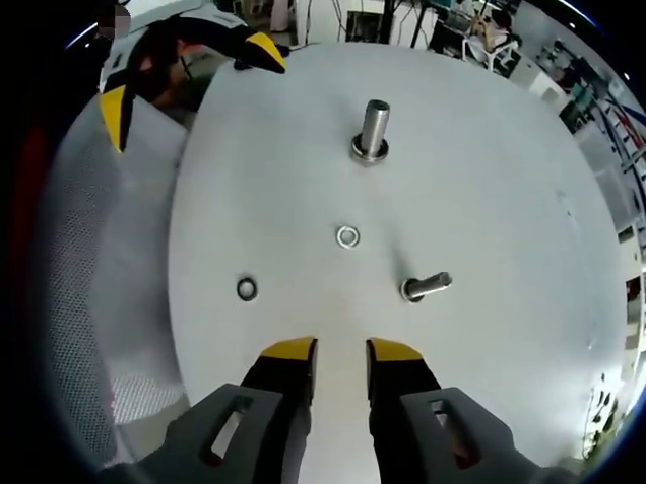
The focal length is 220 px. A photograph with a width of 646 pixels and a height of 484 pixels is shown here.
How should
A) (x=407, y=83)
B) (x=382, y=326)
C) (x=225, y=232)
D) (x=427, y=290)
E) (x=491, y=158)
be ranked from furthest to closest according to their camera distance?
(x=407, y=83), (x=491, y=158), (x=225, y=232), (x=382, y=326), (x=427, y=290)

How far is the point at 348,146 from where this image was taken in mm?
207

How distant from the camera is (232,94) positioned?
10.06 inches

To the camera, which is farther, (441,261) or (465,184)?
(465,184)

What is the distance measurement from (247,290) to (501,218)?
26.8cm

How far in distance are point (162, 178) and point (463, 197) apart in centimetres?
35.0

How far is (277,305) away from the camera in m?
0.16

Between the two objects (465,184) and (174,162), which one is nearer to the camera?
(465,184)

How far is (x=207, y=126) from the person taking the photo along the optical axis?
232 mm

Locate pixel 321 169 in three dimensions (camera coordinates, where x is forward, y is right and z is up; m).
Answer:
(0.198, -0.002, 0.069)

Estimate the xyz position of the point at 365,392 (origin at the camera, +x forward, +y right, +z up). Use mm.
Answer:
(134, 31, -116)

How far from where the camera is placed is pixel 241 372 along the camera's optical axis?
0.14 metres

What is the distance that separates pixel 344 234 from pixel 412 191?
0.08m

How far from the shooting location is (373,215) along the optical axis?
0.18 meters

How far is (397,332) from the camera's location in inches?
5.87

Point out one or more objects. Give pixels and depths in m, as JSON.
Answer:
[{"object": "dark washer", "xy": [248, 288], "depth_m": 0.163}, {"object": "large bolt", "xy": [372, 131], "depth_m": 0.160}, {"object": "bright washer", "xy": [346, 236], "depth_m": 0.175}, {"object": "small bolt", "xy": [426, 287], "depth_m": 0.123}]

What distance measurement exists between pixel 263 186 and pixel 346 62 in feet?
0.97

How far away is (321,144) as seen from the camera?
0.685 ft
